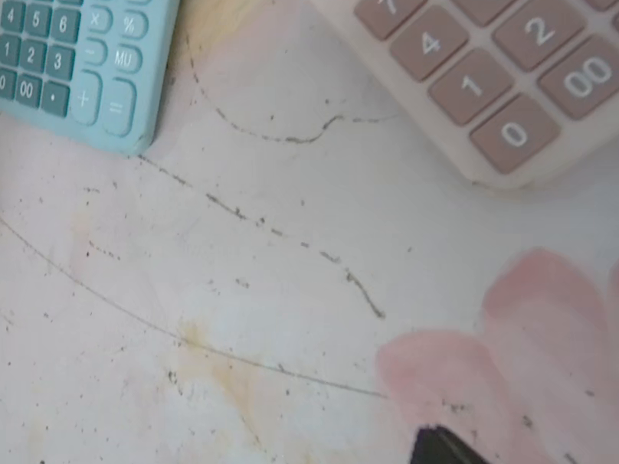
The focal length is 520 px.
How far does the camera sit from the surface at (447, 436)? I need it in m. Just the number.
0.103
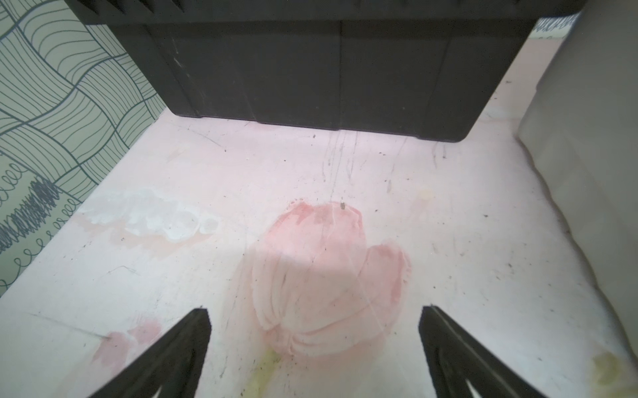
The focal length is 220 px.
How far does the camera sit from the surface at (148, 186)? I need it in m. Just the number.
0.225
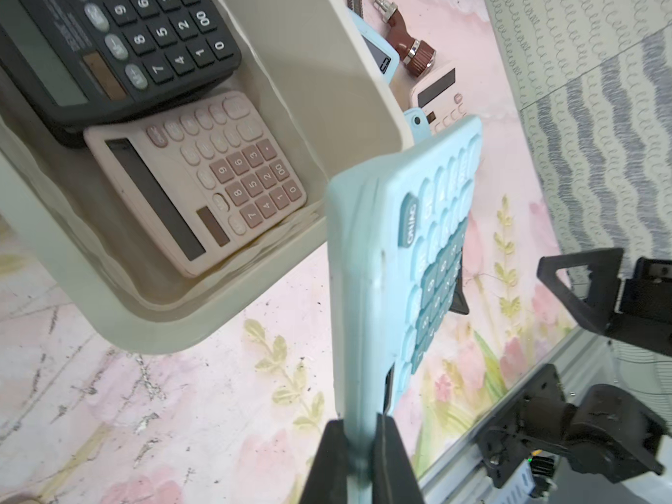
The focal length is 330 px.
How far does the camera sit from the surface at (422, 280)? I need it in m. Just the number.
0.117
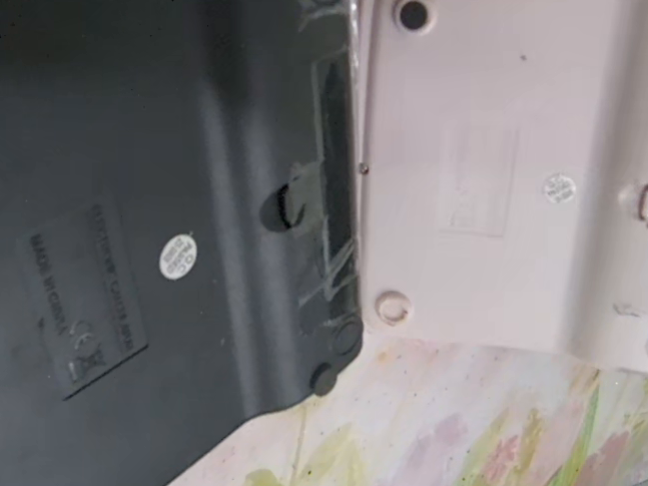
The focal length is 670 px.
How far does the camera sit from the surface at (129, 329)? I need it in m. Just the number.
0.133
